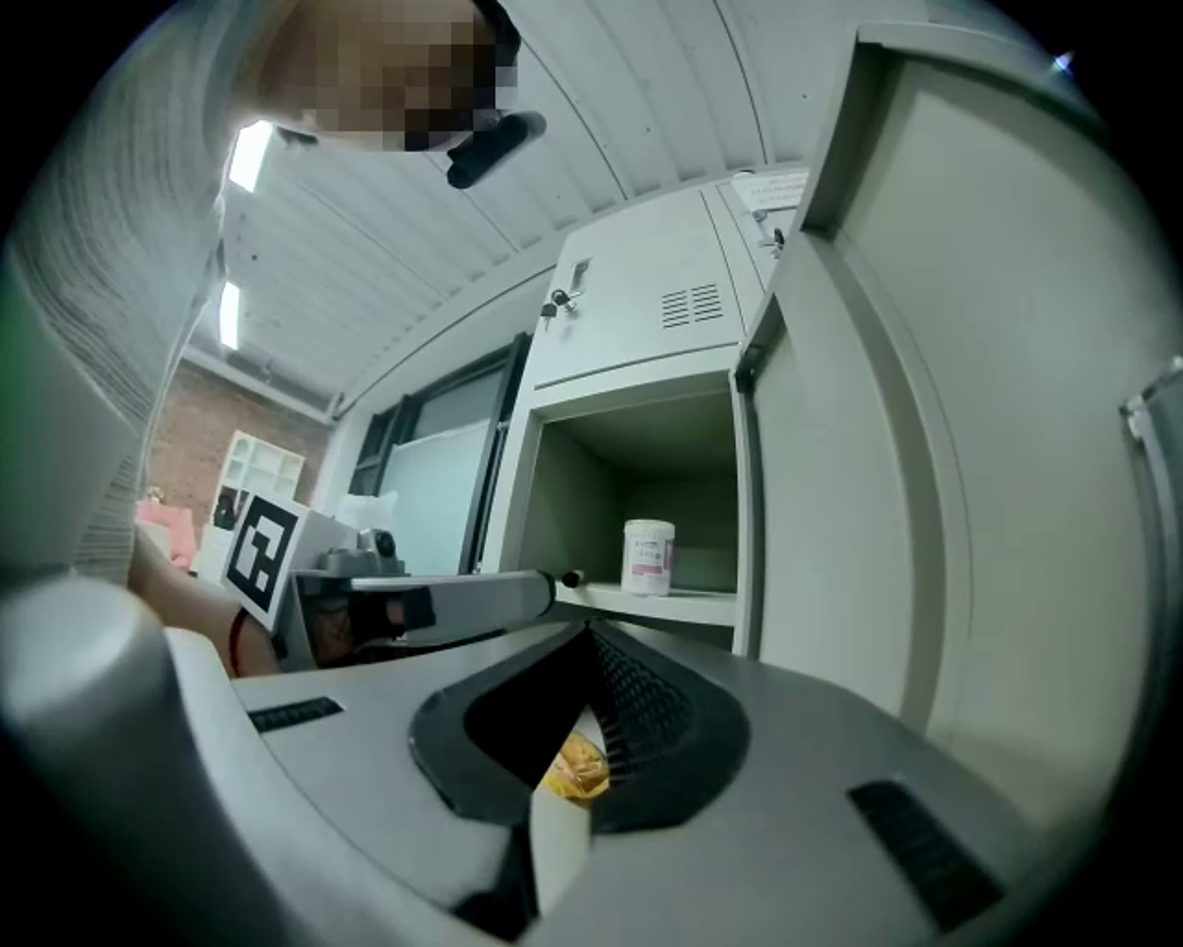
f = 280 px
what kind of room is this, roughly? Indoor room with metal lockers
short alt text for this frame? Gripper facing an open locker
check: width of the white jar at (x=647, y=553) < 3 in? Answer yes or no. yes
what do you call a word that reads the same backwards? A palindrome
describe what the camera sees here A fisheye view past a grey and black gripper shows an open metal locker with a white tub inside, keys hanging from the door above, and a person with a blurred face leaning in at the left.
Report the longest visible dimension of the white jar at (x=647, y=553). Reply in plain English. Best guess, 3.0 in.
